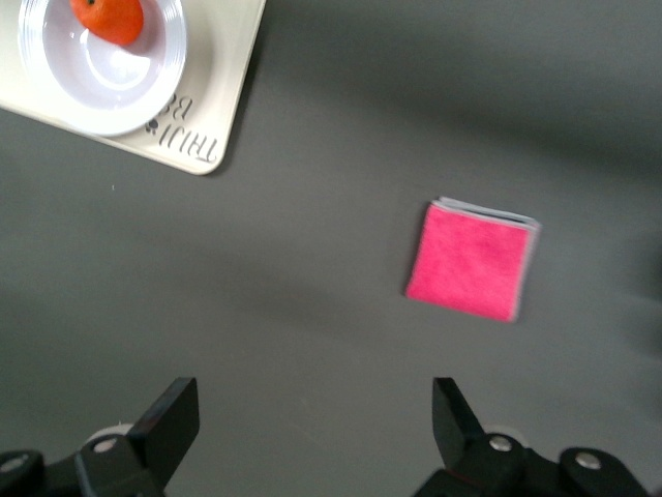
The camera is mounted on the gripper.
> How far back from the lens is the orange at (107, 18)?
Estimated at 45 cm.
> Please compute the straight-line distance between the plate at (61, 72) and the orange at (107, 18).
13 cm or so.
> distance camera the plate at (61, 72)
The camera is 52 cm from the plate at (61, 72).
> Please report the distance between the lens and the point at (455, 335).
Somewhere near 48 cm.
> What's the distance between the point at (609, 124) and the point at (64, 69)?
It comes to 66 cm.
